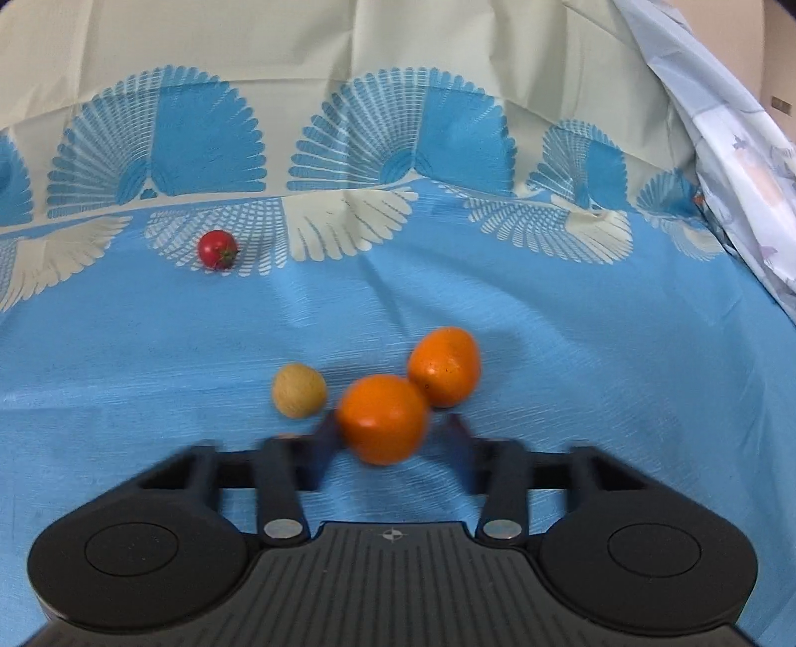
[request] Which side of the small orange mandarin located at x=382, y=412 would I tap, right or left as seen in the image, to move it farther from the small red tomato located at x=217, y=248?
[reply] left
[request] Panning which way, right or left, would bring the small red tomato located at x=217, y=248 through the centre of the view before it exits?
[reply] left
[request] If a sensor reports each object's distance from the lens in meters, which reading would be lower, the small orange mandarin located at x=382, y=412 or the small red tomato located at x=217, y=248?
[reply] the small orange mandarin
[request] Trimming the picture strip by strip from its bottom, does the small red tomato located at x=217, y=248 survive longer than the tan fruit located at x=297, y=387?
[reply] yes
